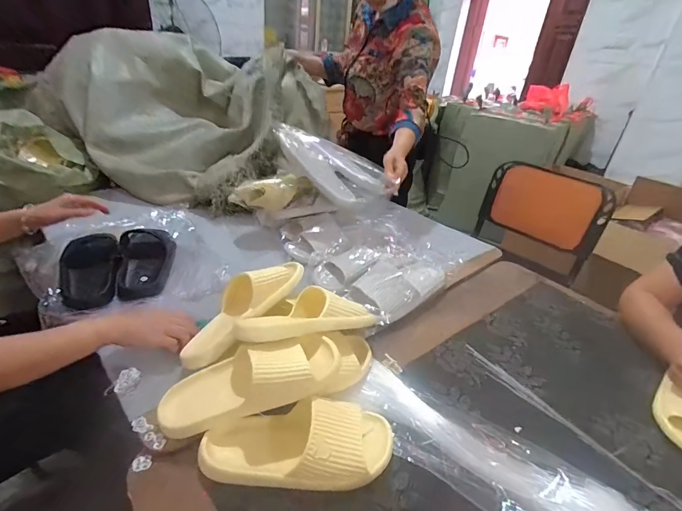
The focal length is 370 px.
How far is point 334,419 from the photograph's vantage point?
1.596 feet

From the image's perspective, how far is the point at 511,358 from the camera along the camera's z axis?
2.293 feet

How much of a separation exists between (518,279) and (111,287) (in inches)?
36.43

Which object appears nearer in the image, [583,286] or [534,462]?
[534,462]

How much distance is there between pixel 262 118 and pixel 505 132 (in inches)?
73.29

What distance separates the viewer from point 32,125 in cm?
103.6

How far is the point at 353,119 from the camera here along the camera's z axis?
4.318 ft

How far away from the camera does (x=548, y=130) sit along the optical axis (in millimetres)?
2223

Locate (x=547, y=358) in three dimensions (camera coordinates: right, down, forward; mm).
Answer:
(405, 202, 720)

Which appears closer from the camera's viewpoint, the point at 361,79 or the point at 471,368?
the point at 471,368

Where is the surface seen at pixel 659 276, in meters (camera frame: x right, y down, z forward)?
(0.696, 0.046, 0.805)

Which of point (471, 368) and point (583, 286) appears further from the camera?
point (583, 286)

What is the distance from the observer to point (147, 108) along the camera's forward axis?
111.9 cm

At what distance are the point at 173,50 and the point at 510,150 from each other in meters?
2.097

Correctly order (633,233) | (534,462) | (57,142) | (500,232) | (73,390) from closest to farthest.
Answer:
1. (534,462)
2. (73,390)
3. (57,142)
4. (633,233)
5. (500,232)

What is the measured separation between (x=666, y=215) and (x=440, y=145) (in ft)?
4.597

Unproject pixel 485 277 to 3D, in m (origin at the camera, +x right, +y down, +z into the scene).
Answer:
(0.362, 0.054, 0.919)

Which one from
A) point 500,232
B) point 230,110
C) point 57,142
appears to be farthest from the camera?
point 500,232

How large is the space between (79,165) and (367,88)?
0.893m

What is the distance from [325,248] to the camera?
89.4cm

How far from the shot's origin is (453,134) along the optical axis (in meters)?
2.670

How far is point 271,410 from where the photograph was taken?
1.651 ft

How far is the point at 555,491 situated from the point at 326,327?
36.3 cm
